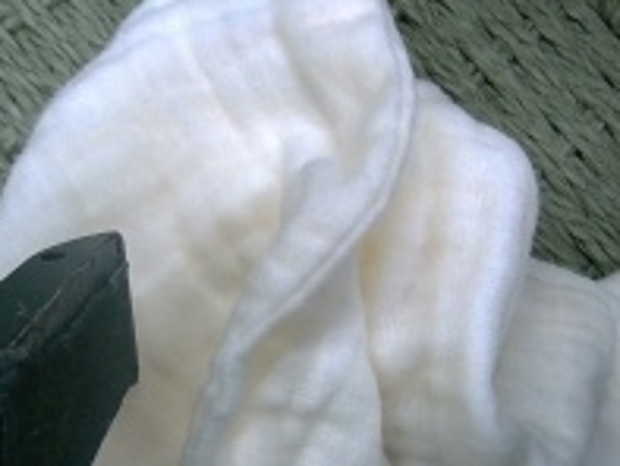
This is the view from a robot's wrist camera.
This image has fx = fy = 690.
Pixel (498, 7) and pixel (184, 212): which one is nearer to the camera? Pixel (184, 212).
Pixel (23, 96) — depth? 15.6 cm.
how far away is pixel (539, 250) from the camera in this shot 13.9 cm.
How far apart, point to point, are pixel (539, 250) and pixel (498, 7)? 5.5 cm.
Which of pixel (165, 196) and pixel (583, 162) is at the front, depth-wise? Pixel (165, 196).
